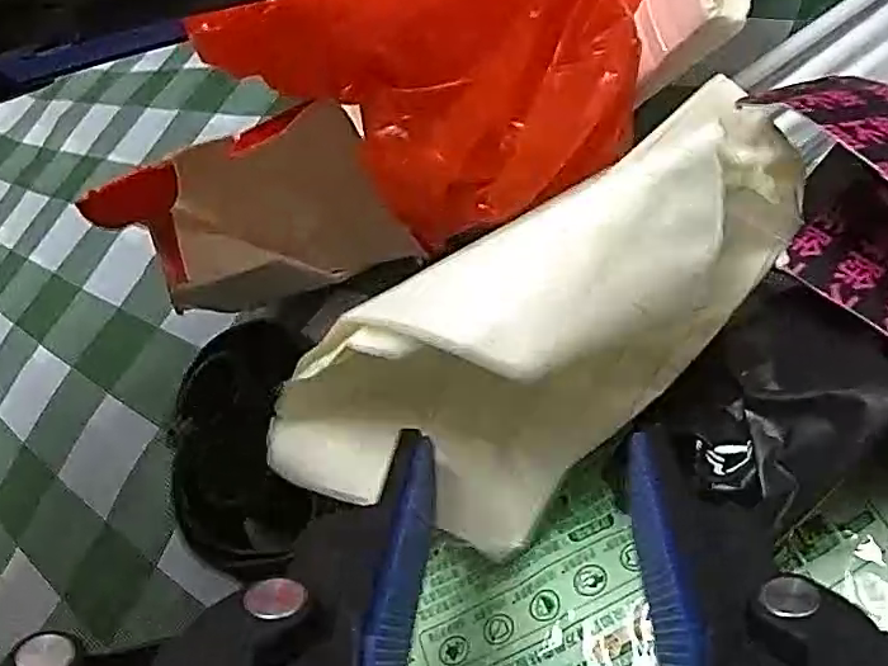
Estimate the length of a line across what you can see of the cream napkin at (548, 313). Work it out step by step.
Real size: about 3.8 cm
Endpoints: (469, 243), (649, 404)
Size in the image = sqrt((649 - 469)^2 + (404 - 243)^2) = 241 px
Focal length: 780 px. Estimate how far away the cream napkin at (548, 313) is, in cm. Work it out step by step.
Distance from the camera = focal length * real size / size in the image = 780 * 3.8 / 241 = 12.3 cm
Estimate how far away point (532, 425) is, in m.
0.122
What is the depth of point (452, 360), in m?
0.117
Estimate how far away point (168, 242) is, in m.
0.155
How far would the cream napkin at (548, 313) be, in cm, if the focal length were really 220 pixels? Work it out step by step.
Distance from the camera = focal length * real size / size in the image = 220 * 3.8 / 241 = 3.5 cm
